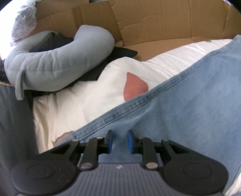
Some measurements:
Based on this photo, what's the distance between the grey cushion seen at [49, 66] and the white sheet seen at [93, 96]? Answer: 104 millimetres
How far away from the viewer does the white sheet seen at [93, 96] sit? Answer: 194 millimetres
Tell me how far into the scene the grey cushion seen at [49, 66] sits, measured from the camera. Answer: 167 millimetres
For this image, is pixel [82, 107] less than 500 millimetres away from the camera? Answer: Yes
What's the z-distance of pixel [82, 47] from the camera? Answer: 196 millimetres
